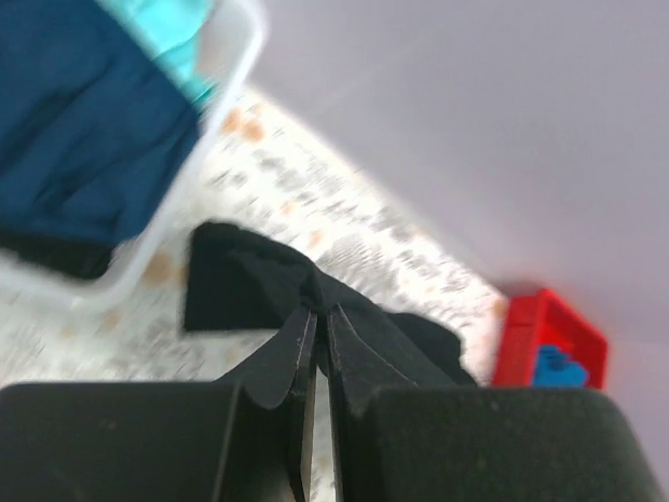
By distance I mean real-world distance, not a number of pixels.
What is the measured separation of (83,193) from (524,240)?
2.016 ft

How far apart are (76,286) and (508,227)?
583 mm

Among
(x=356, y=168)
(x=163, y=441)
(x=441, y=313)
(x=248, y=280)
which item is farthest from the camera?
(x=441, y=313)

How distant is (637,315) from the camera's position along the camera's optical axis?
0.793 metres

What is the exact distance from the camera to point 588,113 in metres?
0.436

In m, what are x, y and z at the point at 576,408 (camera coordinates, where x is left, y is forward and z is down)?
(-0.019, 0.033, 0.012)

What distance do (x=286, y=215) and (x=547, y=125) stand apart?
323mm

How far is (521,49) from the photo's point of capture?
39.6 cm

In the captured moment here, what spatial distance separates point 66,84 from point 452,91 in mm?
369

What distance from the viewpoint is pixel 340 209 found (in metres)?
0.615

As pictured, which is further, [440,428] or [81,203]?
[81,203]

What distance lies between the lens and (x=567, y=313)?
83.8 centimetres

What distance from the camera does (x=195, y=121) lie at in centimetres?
39.6

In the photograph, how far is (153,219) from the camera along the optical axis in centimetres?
36.0

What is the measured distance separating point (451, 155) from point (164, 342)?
1.373 ft

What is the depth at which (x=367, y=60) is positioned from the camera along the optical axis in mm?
465

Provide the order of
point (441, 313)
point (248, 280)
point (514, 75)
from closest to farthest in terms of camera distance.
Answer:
point (514, 75) < point (248, 280) < point (441, 313)

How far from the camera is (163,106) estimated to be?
1.237 feet

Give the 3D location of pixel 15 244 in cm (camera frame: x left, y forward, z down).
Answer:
(25.4, 32.6, -0.5)

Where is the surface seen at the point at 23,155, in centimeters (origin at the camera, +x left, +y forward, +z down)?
(23.6, 31.1, -7.2)

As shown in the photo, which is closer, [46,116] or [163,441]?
[163,441]

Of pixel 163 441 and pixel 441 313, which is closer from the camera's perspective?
pixel 163 441

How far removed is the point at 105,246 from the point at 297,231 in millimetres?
265
